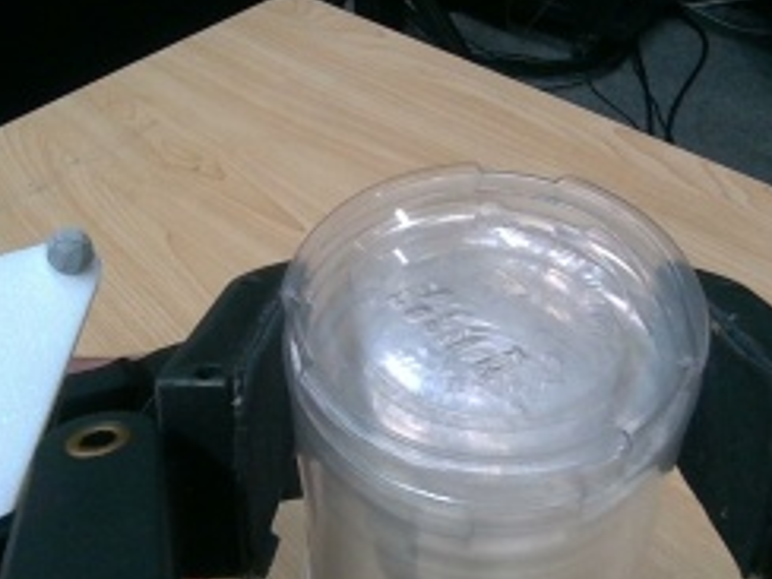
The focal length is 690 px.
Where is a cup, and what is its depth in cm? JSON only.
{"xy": [498, 324], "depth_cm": 8.6}
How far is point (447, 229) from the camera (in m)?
0.094
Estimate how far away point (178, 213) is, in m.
0.390
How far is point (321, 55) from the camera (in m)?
0.504
